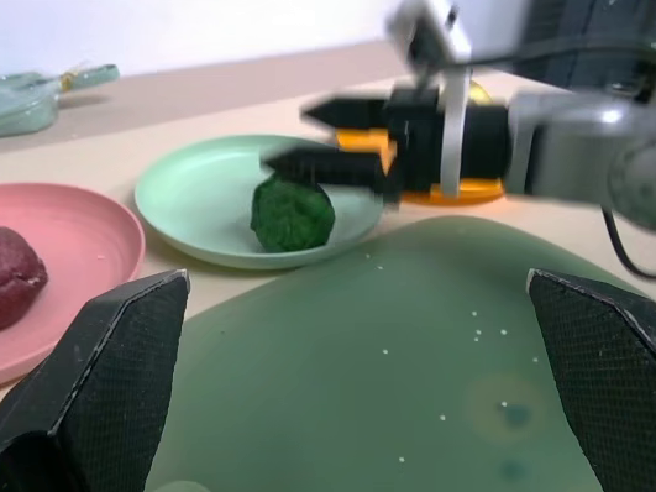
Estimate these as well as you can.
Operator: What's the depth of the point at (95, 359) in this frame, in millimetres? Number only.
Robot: 63
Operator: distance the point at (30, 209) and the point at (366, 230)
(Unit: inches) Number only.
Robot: 9.7
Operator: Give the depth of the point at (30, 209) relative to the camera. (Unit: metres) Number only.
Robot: 0.348
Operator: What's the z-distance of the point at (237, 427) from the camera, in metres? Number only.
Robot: 0.220
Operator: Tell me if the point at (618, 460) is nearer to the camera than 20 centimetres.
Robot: Yes.
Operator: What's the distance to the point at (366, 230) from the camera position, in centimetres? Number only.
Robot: 34.8
